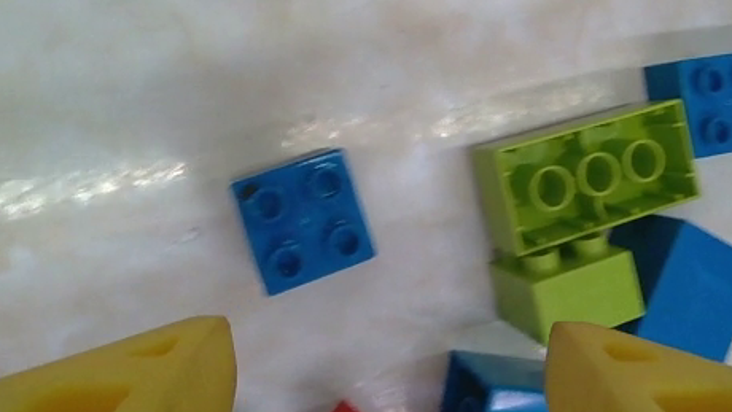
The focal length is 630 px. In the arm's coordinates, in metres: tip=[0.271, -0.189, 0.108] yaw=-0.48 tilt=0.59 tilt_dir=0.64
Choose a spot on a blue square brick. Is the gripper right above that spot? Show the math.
Blue square brick: pixel (304, 221)
Where the gripper would land: (311, 270)
Error right in the image ≈ -0.002 m
Error up in the image ≈ 0.012 m
Image right, in the arm's axes = (cos(yaw), sin(yaw)) = (cos(-0.48), sin(-0.48)) = (0.887, -0.462)
Image up, in the arm's axes = (-sin(yaw), cos(yaw)) = (0.462, 0.887)
Move = error right × image right + error up × image up = -0.002 × (0.887, -0.462) + 0.012 × (0.462, 0.887) = (0.004, 0.012) m
New position = tip + move = (0.271, -0.189) + (0.004, 0.012) = (0.275, -0.177) m
Length of the move = √(0.004² + 0.012²) = 0.013 m
Lined up (within 0.02 m)? 0.013 < 0.02, so yes
